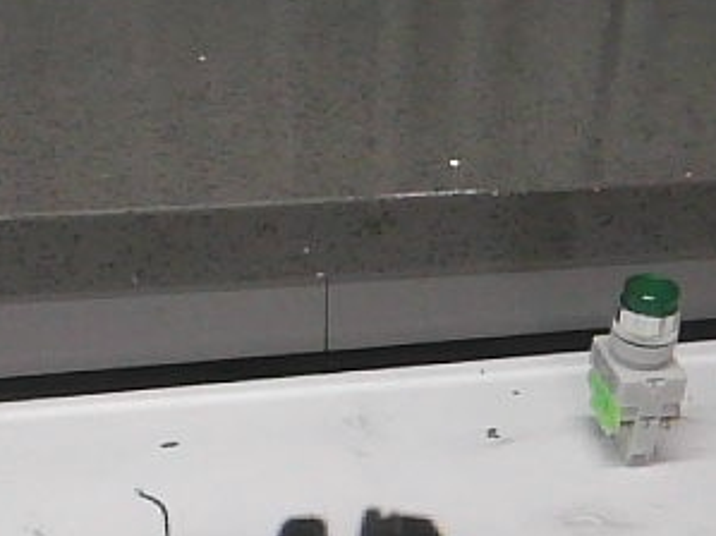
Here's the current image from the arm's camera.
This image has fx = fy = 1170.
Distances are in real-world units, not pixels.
What's the distance between the spot at (513, 137) and the spot at (463, 345)? Answer: 107 mm
Between the spot at (63, 477) and the spot at (604, 77), what's closest to the camera? Answer: the spot at (63, 477)
I want to know how far the spot at (63, 77) is from the camera. Answer: 648 mm
How far back from the lens is the spot at (463, 345)? Answer: 591 mm
Quick one: depth of the spot at (513, 137)? Answer: 589 mm
Compute the depth of the spot at (202, 415) in camera coordinates. Answer: 541 mm
From where this photo was taken, how far away is the spot at (307, 221)? Answer: 526 mm
